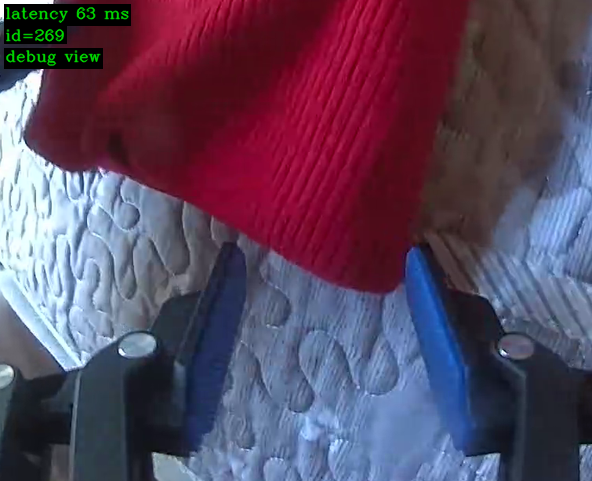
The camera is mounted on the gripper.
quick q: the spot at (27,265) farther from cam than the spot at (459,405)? yep
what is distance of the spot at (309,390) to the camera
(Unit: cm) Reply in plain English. Somewhere near 18.8 centimeters.
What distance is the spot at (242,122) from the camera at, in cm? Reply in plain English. Maybe 16.2 centimeters.
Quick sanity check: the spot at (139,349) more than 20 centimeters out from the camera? nope
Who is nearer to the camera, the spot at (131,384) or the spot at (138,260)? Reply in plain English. The spot at (131,384) is the nearer one.
